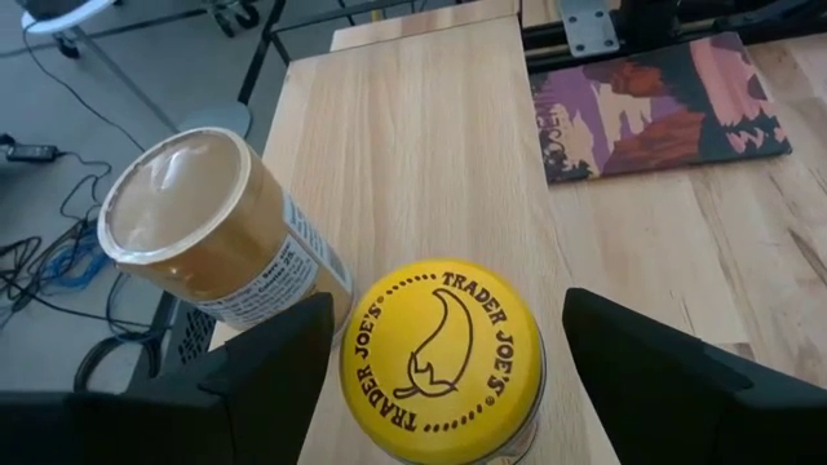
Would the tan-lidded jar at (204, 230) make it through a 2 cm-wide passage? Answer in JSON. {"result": false}
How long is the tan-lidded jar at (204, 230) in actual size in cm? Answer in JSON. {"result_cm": 10.6}
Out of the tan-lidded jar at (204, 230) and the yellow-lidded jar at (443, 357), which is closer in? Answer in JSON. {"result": "yellow-lidded jar"}
